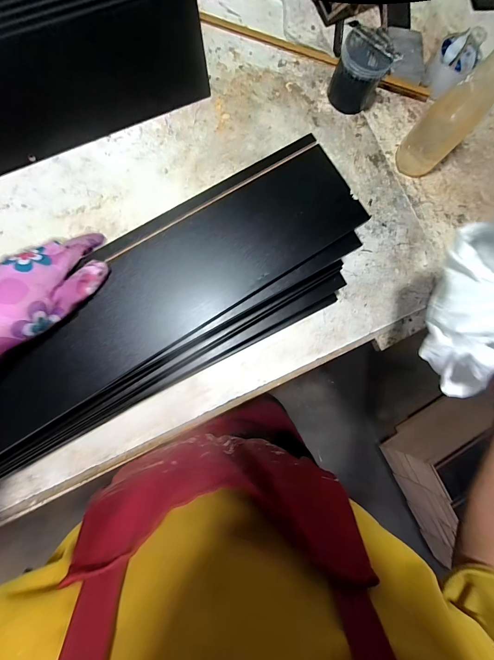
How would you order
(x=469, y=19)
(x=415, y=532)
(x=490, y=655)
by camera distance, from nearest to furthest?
(x=490, y=655) < (x=469, y=19) < (x=415, y=532)

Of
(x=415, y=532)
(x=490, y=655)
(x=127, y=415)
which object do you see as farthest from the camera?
(x=415, y=532)

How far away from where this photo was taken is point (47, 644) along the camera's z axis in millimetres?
138

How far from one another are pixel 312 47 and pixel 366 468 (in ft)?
5.050

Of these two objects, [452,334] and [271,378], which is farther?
[271,378]

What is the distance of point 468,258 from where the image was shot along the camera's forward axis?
0.932 ft

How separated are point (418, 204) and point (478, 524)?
0.515m

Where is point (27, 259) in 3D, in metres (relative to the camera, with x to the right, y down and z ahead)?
(-0.209, -0.067, 0.264)

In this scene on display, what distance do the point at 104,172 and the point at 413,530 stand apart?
169.9cm

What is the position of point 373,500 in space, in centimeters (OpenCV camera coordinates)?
(60.0, 80.7, 132.0)

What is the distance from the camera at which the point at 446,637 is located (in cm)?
15.2

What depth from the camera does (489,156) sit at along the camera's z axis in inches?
22.73

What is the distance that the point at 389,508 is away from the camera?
4.238 feet

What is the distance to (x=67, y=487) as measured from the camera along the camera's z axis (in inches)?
15.71

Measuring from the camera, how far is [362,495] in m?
1.329

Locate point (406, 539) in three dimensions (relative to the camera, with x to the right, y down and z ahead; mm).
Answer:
(714, 939, 1246)

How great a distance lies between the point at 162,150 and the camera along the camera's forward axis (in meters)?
0.467

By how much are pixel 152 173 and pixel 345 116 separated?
1.223 ft

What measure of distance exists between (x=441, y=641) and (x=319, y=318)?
364mm

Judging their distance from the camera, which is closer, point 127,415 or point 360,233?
point 127,415

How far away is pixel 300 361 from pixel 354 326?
11.2 centimetres

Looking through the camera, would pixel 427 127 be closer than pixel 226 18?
Yes

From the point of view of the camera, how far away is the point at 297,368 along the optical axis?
446 millimetres
